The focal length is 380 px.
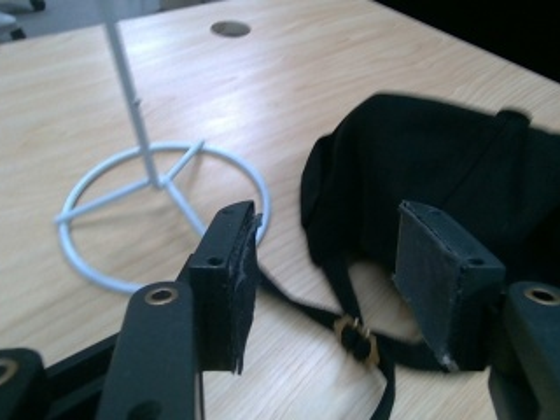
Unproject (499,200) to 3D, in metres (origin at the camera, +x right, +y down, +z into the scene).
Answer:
(0.109, -0.005, 0.185)

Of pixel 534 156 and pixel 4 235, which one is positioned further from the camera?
pixel 4 235

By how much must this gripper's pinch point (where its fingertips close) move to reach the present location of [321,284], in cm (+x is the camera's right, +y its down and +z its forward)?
(1.3, 3.8, 11.7)

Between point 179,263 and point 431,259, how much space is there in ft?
0.592

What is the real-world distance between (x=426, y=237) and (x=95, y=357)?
0.232 ft

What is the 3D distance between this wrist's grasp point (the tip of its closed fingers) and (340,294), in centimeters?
11.9

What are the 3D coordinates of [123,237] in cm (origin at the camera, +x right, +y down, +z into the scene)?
(-10.0, 1.7, 24.5)

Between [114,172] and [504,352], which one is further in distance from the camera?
[114,172]

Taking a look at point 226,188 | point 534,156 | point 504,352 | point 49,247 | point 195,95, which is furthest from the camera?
point 195,95

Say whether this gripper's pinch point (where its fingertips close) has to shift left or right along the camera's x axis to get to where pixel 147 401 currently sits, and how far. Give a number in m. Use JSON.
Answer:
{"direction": "left", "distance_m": 0.029}

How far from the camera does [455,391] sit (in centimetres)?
19.2

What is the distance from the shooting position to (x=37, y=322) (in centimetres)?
20.4

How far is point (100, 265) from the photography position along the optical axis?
0.230 meters

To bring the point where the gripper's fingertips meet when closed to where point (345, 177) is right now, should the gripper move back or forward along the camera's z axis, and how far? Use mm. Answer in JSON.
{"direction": "forward", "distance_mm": 108}

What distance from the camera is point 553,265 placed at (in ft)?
0.651

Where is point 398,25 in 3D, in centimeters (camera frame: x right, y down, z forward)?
(16.4, -25.6, 52.1)

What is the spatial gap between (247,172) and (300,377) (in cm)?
15.5

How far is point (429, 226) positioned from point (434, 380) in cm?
14.7

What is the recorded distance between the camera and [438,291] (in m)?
0.078

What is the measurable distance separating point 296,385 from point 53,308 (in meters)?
0.138

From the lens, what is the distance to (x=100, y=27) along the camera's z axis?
0.451 metres

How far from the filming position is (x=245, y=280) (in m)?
0.087

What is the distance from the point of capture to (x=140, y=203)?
0.265 m

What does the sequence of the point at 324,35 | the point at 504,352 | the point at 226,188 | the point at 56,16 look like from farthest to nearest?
the point at 56,16 > the point at 324,35 > the point at 226,188 > the point at 504,352

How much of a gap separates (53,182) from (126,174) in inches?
1.96

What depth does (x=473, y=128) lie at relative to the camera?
19.1cm

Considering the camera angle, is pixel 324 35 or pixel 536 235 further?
pixel 324 35
